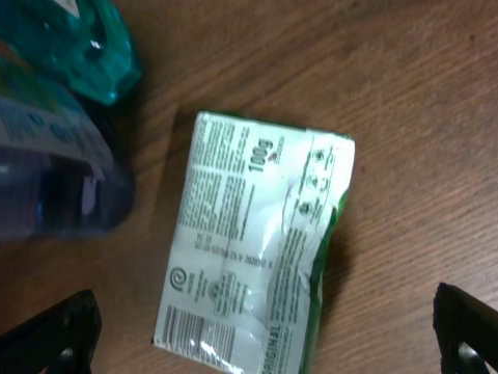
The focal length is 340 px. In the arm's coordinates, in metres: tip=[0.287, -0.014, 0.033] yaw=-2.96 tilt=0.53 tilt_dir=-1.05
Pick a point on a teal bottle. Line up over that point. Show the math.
Teal bottle: at (67, 35)
Where the gripper would land: (260, 297)
Gap right in the image ≈ -0.065 m
Gap up in the image ≈ 0.086 m
Image right, in the arm's axes = (cos(yaw), sin(yaw)) = (cos(-2.96), sin(-2.96)) = (-0.984, -0.181)
Image up, in the arm's axes = (-sin(yaw), cos(yaw)) = (0.181, -0.984)
Move = gap right × image right + gap up × image up = -0.065 × (-0.984, -0.181) + 0.086 × (0.181, -0.984) = (0.080, -0.073) m
Goal = tip + move = (0.287, -0.014) + (0.080, -0.073) = (0.367, -0.087) m
Distance to move = √(0.080² + (-0.073)²) = 0.108 m
Lined up before the move (within 0.02 m)? 0.108 ≥ 0.02, so no
